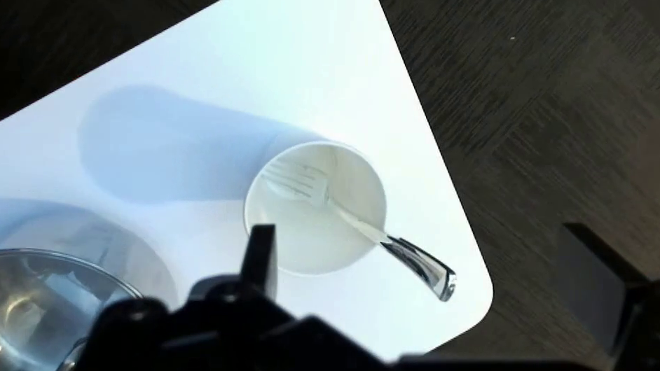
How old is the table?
Can't tell the table's age from a photo.
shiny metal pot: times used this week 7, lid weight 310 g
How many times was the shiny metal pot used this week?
It was used 7 times this week.
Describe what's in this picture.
A white table seen from above with a fork resting in a white cup or bowl, a shiny metal pot partly in view at the lower left, and dark gripper parts along the bottom and right edges.
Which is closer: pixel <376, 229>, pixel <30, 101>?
pixel <376, 229>
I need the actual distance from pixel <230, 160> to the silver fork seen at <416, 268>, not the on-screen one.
0.191 m
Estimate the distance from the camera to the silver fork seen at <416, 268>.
0.462 m
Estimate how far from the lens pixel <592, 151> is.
1.343 m
